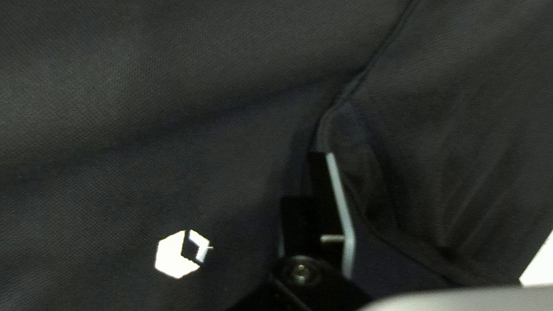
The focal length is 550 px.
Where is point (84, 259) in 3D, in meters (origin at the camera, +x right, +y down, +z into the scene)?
(-0.065, 0.035, 0.183)

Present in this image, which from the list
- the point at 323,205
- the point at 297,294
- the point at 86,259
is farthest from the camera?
the point at 86,259

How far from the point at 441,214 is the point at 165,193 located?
112 mm

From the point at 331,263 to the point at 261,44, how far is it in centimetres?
7.8

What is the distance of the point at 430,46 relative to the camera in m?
0.18

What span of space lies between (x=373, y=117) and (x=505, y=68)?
55 mm

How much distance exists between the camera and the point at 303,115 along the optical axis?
18.6cm

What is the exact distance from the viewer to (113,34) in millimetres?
147

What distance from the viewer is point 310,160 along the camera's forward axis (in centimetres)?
13.5

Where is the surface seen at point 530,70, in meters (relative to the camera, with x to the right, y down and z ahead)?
(0.095, -0.032, 0.209)

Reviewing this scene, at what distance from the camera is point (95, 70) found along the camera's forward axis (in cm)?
14.9

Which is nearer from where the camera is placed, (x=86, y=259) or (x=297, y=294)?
(x=297, y=294)

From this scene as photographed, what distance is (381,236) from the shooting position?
200 millimetres

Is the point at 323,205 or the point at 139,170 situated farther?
the point at 139,170

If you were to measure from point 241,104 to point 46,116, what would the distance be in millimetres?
58

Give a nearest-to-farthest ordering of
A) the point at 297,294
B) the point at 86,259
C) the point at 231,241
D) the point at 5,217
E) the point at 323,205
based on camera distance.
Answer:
the point at 297,294
the point at 323,205
the point at 5,217
the point at 86,259
the point at 231,241

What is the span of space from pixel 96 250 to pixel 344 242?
0.345 ft

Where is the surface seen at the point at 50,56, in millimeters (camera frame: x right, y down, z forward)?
(-60, -26, 143)

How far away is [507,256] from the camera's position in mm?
261

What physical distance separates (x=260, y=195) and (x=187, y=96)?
0.167ft

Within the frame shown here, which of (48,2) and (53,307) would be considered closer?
(48,2)

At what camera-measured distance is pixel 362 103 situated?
188 millimetres

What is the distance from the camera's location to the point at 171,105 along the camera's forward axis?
0.533 ft
